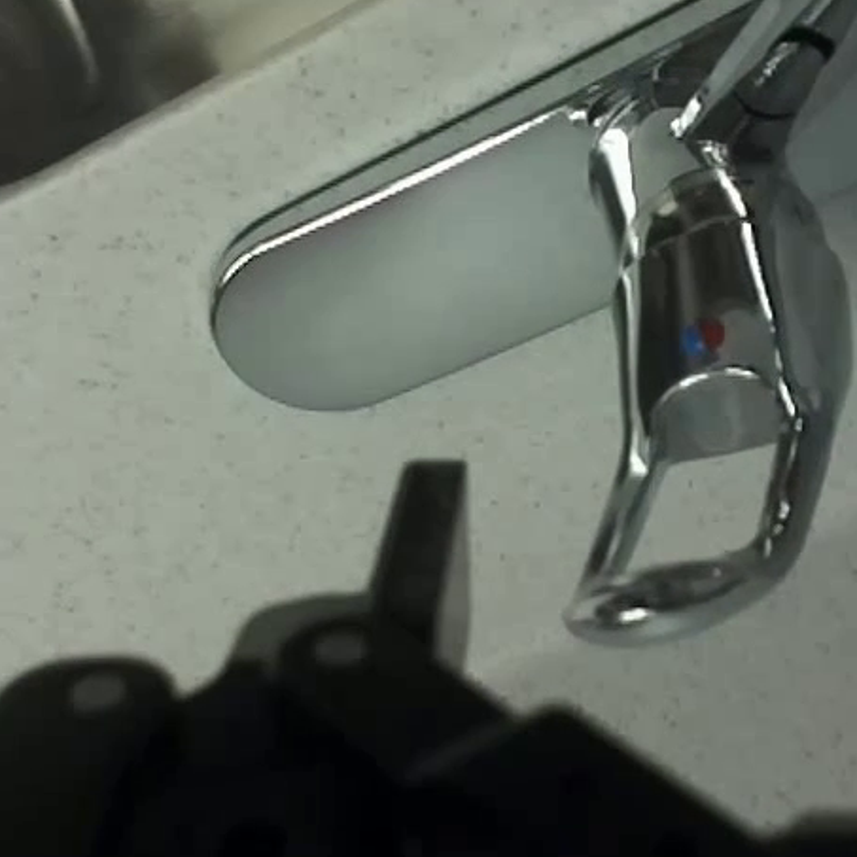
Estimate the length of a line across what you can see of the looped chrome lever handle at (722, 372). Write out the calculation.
Physical size ≈ 4.2 cm
Opposite edges: (622, 368), (847, 379)
Apparent size = √((847 - 622)² + (379 - 368)²) = 225 px
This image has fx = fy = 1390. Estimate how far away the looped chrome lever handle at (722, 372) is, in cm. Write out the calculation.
Distance = focal length × physical size / apparent size = 1390 × 4.2 / 225 = 25.9 cm
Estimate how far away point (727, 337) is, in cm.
25.4
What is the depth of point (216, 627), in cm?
41.7
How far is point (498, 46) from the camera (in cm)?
32.9
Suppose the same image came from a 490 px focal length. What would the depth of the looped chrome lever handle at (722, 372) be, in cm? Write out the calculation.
Distance = focal length × physical size / apparent size = 490 × 4.2 / 225 = 9.1 cm
